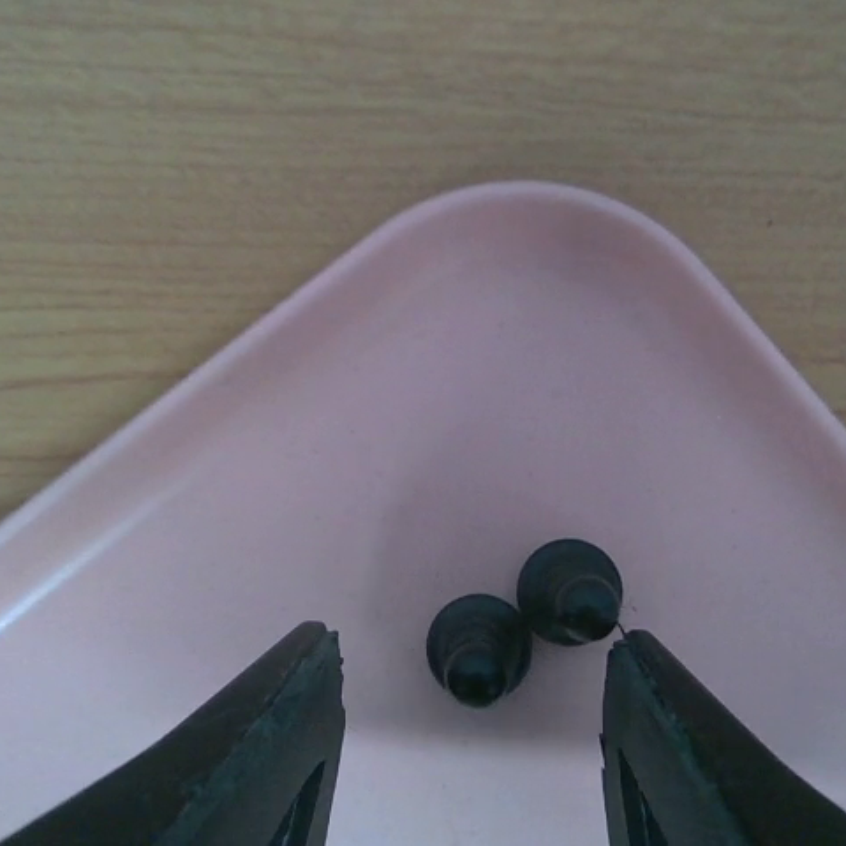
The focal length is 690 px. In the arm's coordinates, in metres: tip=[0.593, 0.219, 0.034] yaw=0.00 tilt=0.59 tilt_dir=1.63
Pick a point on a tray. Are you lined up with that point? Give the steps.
Tray: pixel (519, 371)
Where the gripper would land: (479, 666)
Gap right in the picture: about 0.006 m
Gap up in the picture: about 0.044 m
Picture right, in the arm's axes = (cos(yaw), sin(yaw)) = (cos(0.00), sin(0.00)) = (1.000, 0.000)
Picture up, in the arm's axes = (-sin(yaw), cos(yaw)) = (0.000, 1.000)
Move = gap right * picture right + gap up * picture up = 0.006 * (1.000, 0.000) + 0.044 * (0.000, 1.000) = (0.006, 0.044) m
New position = tip + move = (0.593, 0.219) + (0.006, 0.044) = (0.599, 0.263) m
Length of the move = sqrt(0.006^2 + 0.044^2) = 0.044 m
Lined up (within 0.02 m)? 0.044 >= 0.02, so no
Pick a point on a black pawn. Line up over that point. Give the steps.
Black pawn: pixel (570, 586)
Where the gripper would land: (479, 666)
Gap right in the picture: about 0.012 m
Gap up in the picture: about 0.012 m
Picture right, in the arm's axes = (cos(yaw), sin(yaw)) = (cos(0.00), sin(0.00)) = (1.000, 0.000)
Picture up, in the arm's axes = (-sin(yaw), cos(yaw)) = (0.000, 1.000)
Move = gap right * picture right + gap up * picture up = 0.012 * (1.000, 0.000) + 0.012 * (0.000, 1.000) = (0.012, 0.012) m
New position = tip + move = (0.593, 0.219) + (0.012, 0.012) = (0.605, 0.231) m
Length of the move = sqrt(0.012^2 + 0.012^2) = 0.017 m
Lined up before the move (within 0.02 m)? 0.017 < 0.02, so yes
